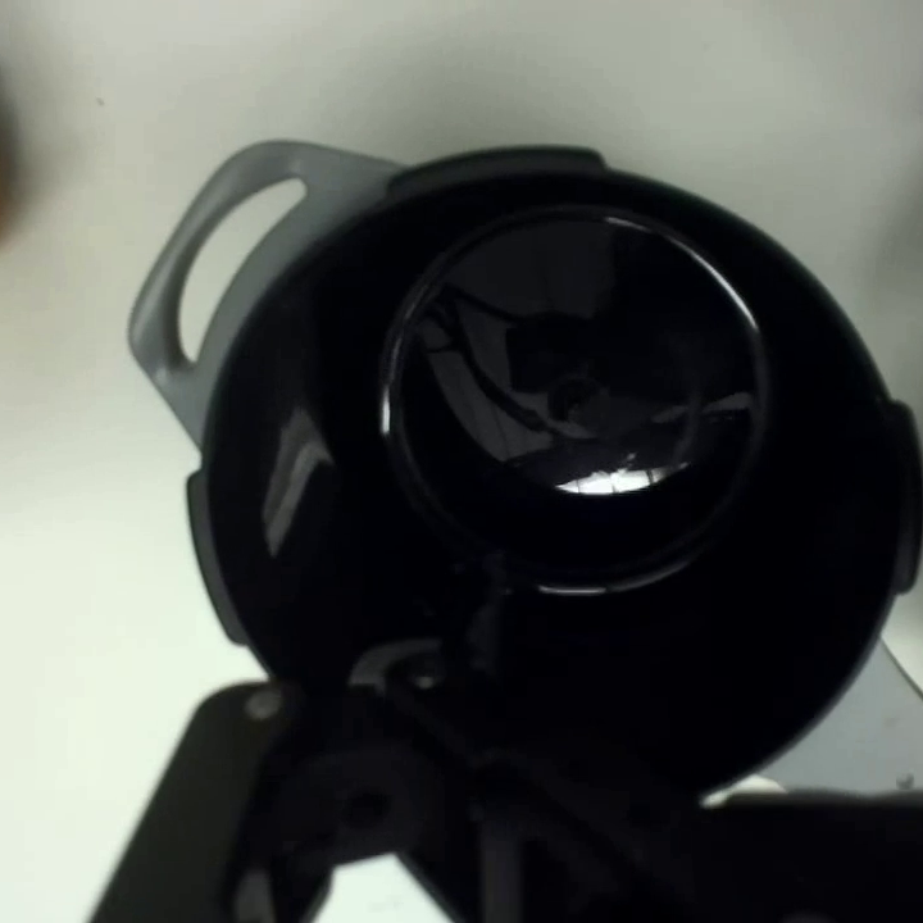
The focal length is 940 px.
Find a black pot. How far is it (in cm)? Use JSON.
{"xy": [690, 591], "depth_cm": 20.8}
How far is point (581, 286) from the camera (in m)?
0.206
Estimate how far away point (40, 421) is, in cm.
23.6
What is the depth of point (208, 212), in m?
0.144
